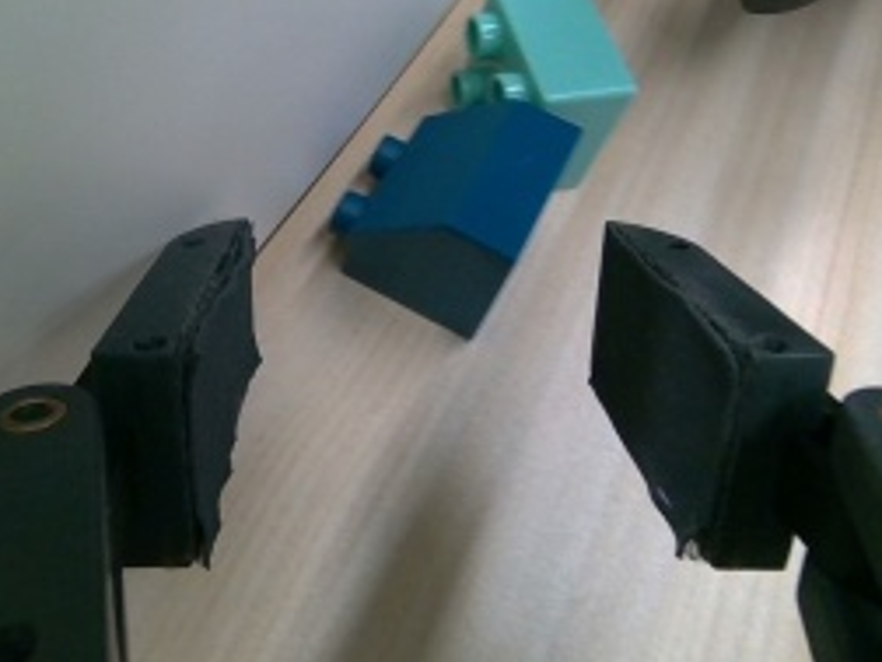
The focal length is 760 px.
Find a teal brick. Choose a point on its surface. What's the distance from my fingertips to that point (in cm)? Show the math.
Where the fingertips would meet: at (428, 296), depth ≈ 11.4 cm
Teal brick: at (547, 61), depth ≈ 14.0 cm
Ahead = object depth - fingertip depth = 14.0 - 11.4 = 2.6 cm
Right of the fingertips ≈ 2.4 cm
Down from the fingertips ≈ -4.1 cm
Straight-line distance = sqrt(ahead^2 + right^2 + down^2) = sqrt(2.6^2 + 2.4^2 + (-4.1)^2) = 5.4 cm
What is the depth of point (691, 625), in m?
0.123
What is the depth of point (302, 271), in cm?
14.8
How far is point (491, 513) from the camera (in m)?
0.129
